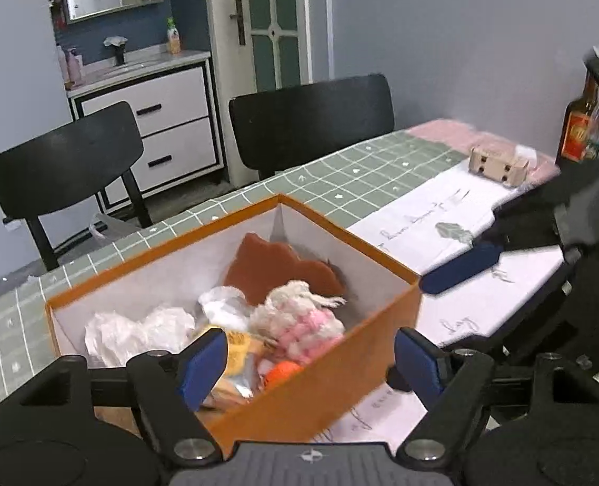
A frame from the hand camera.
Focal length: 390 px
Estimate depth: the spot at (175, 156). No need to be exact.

about 206 cm

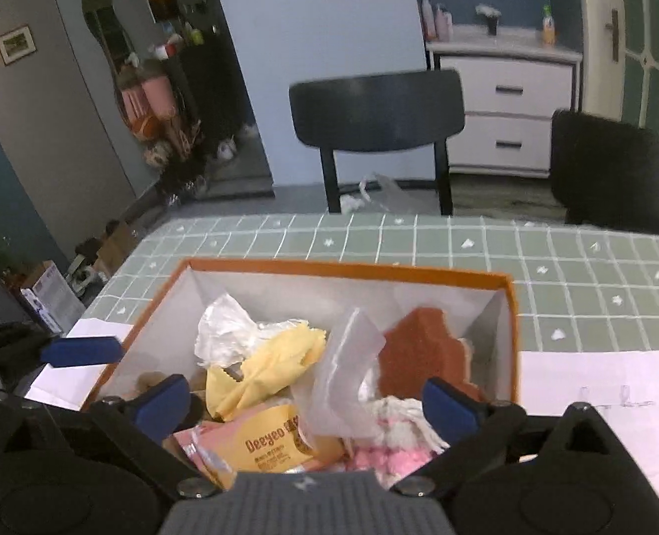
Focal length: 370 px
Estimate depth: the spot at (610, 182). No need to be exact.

about 48 cm

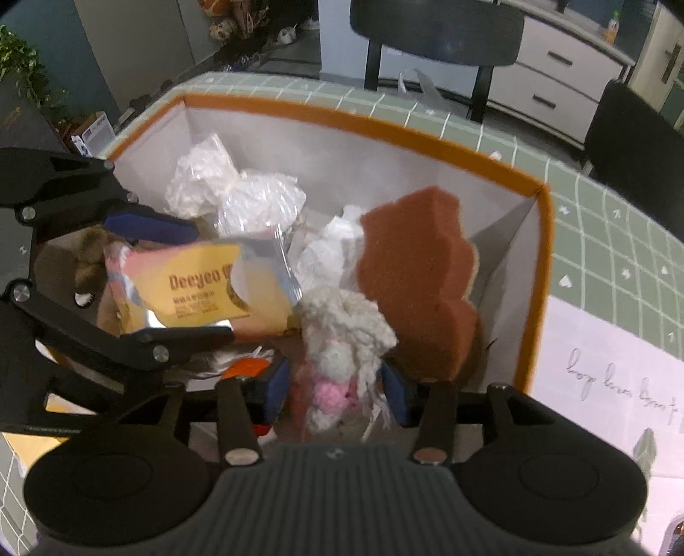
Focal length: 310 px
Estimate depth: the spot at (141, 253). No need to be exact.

about 16 cm

